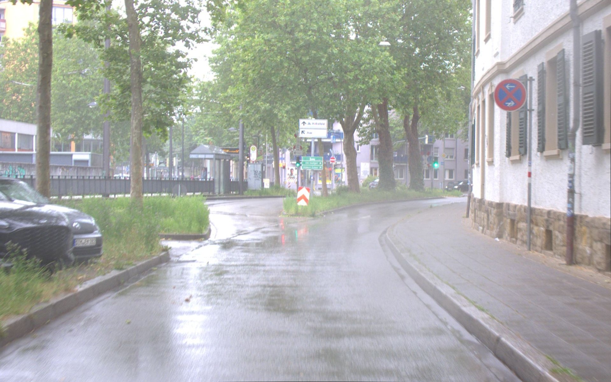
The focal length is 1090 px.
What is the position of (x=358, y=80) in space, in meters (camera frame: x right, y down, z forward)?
(2.84, -5.44, 56.09)

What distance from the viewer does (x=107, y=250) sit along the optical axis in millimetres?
16875

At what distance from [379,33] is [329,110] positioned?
29.7 feet

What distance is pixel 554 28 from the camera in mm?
19228

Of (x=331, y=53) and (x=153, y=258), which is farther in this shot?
(x=331, y=53)

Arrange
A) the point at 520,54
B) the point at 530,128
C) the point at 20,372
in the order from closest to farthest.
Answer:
the point at 20,372
the point at 530,128
the point at 520,54

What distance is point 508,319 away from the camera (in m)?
9.80

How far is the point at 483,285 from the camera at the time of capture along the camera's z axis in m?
12.7

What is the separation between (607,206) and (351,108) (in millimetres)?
41621

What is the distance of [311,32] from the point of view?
176 ft

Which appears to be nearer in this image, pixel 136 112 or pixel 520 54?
pixel 520 54

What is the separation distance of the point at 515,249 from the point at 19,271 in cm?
1053

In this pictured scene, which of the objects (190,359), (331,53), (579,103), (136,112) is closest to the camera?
(190,359)

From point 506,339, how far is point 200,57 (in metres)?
23.4

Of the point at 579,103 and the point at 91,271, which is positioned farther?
the point at 579,103

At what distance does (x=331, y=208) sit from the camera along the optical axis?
162 ft

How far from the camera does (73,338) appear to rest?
923 cm

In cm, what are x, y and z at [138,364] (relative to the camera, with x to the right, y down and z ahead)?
(-122, 130, 804)

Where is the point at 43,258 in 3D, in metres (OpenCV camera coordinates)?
(-2.71, 0.74, 11.39)

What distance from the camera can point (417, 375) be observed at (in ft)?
25.9

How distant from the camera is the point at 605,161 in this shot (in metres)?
15.1

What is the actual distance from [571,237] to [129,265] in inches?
266

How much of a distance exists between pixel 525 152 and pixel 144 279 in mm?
10353
